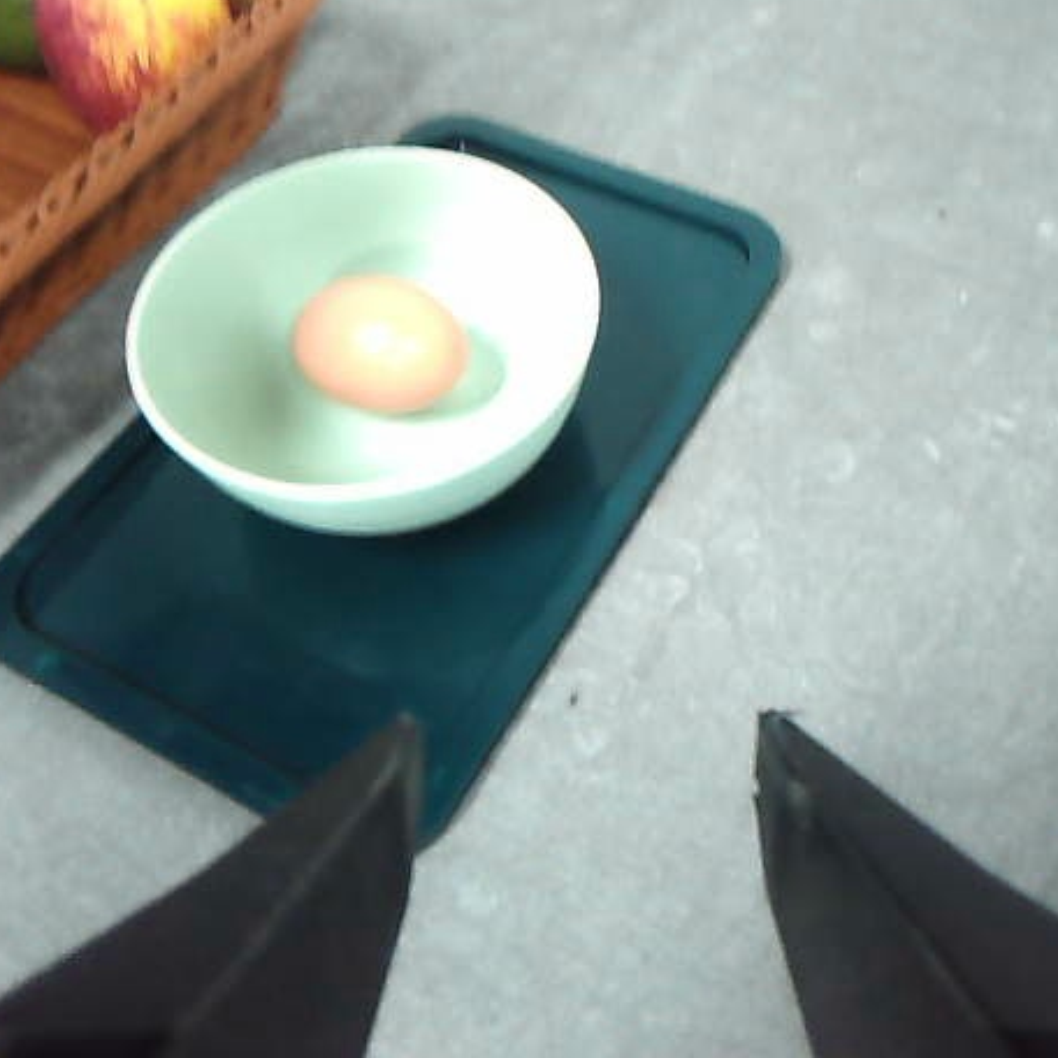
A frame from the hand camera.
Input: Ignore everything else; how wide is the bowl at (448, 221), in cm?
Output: Best guess: 13.1 centimetres.
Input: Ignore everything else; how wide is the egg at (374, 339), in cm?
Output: Best guess: 5.3 centimetres.
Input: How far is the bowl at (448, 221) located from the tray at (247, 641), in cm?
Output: It comes to 14.6 centimetres.
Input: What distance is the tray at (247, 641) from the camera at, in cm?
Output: Maybe 31.2 centimetres.
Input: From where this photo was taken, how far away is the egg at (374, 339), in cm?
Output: The camera is 32.1 centimetres from the egg at (374, 339).
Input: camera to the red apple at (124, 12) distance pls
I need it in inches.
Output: 14.5 inches from the camera.
